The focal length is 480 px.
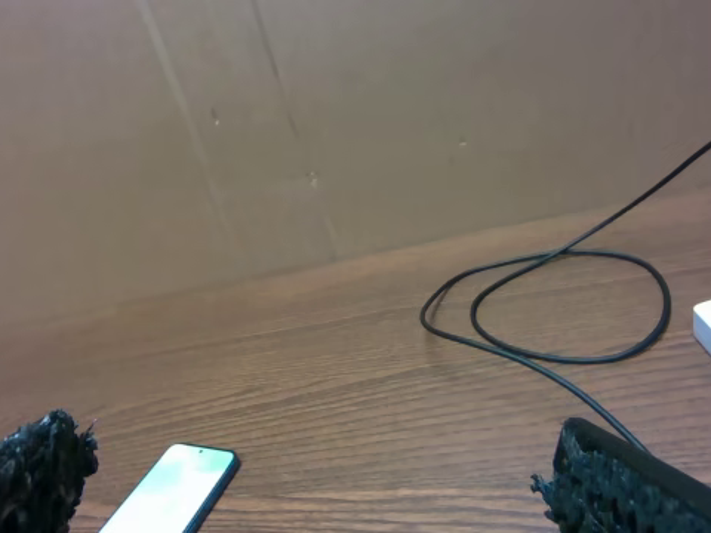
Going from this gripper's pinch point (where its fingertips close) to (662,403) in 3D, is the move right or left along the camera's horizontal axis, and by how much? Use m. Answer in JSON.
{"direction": "right", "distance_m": 0.201}

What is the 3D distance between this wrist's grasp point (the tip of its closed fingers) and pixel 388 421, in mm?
288

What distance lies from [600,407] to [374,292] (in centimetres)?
27.9

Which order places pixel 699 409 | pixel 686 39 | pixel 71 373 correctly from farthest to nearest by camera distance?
1. pixel 71 373
2. pixel 686 39
3. pixel 699 409

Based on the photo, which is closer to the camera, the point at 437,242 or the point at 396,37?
the point at 396,37

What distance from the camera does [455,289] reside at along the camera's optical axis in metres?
0.513

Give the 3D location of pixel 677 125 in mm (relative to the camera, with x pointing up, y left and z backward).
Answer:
(153, -348, -538)

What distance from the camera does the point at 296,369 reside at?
463 millimetres

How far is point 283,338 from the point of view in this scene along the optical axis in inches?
20.52

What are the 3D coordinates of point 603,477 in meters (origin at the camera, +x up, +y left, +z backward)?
(-0.035, -0.041, -0.082)

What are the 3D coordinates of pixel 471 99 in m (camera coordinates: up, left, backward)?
(0.190, -0.132, -0.556)

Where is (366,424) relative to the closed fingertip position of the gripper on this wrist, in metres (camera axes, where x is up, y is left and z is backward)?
(-0.087, -0.014, -0.277)

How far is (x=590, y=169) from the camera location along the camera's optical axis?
57.0cm

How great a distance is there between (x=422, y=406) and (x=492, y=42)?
1.296 feet

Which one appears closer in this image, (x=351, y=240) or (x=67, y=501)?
(x=67, y=501)

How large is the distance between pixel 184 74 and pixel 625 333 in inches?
21.90

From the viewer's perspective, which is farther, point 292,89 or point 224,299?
point 224,299

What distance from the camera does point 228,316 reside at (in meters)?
0.610

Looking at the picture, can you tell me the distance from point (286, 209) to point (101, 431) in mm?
345

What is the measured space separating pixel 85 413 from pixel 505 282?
46.6cm

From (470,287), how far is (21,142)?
0.658 meters

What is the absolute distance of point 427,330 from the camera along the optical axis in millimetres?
461

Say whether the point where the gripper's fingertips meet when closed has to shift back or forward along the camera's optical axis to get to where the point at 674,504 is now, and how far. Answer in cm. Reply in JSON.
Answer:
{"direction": "back", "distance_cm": 2.8}

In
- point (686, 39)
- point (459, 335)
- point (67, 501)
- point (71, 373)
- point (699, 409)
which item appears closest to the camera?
point (67, 501)

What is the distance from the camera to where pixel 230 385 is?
0.470 metres

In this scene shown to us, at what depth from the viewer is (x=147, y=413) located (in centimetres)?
46.6

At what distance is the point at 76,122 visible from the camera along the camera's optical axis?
639 mm
